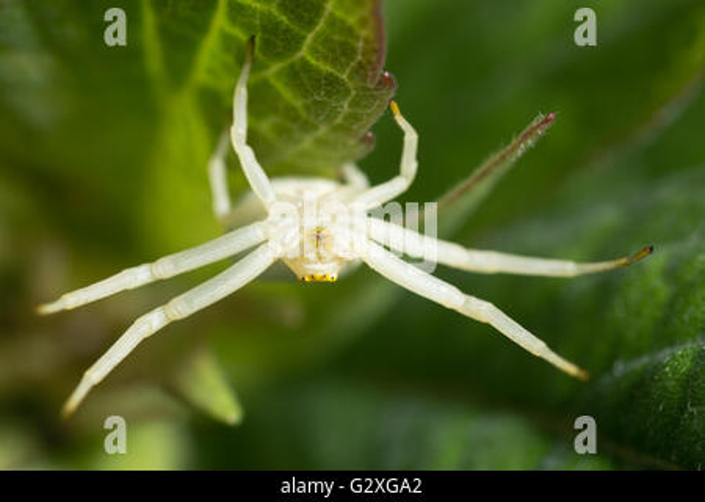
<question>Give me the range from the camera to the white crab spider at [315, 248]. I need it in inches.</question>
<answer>About 1.9 inches.</answer>
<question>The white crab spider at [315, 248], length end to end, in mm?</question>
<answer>About 23 millimetres.</answer>
